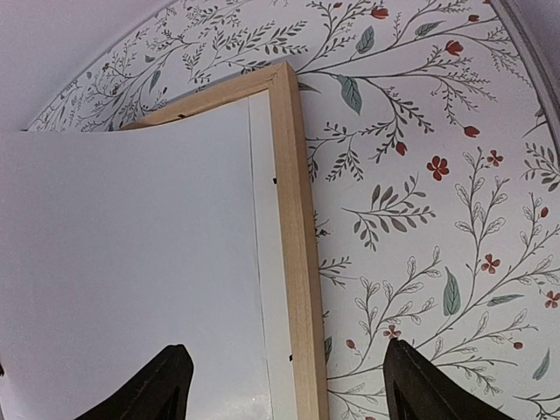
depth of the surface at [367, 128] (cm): 22
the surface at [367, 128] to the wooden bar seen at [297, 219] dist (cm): 9
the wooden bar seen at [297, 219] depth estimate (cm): 21
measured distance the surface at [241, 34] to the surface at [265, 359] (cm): 31
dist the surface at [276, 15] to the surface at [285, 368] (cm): 33
